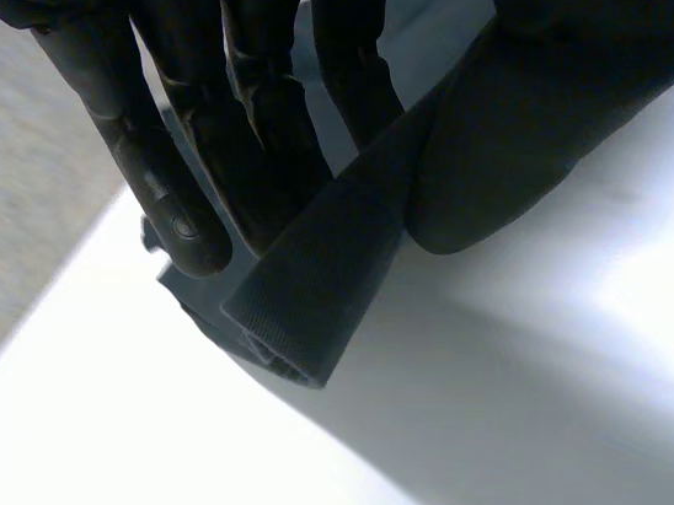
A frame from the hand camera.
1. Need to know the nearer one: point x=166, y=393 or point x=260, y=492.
point x=260, y=492
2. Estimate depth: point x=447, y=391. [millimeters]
219 mm
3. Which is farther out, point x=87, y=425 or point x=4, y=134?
point x=4, y=134
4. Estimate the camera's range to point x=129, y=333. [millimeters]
410 mm
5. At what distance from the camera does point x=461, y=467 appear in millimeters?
198 mm
